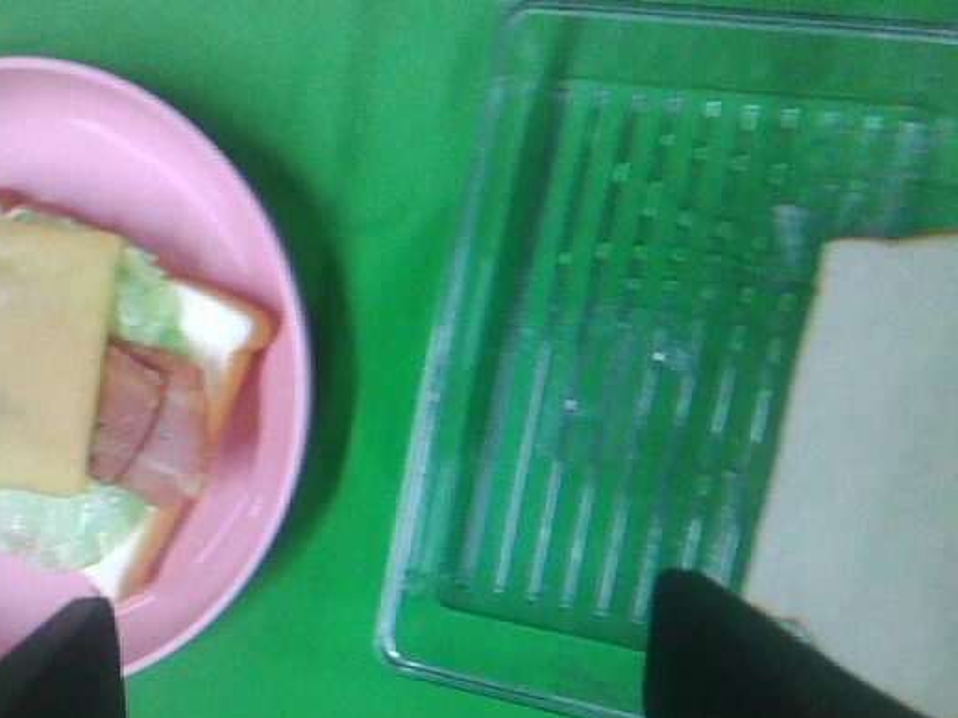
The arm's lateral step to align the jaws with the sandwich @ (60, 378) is 9.5 cm left.
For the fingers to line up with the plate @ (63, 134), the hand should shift 9.9 cm left.
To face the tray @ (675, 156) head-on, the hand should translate 9.7 cm right and 4.4 cm up.
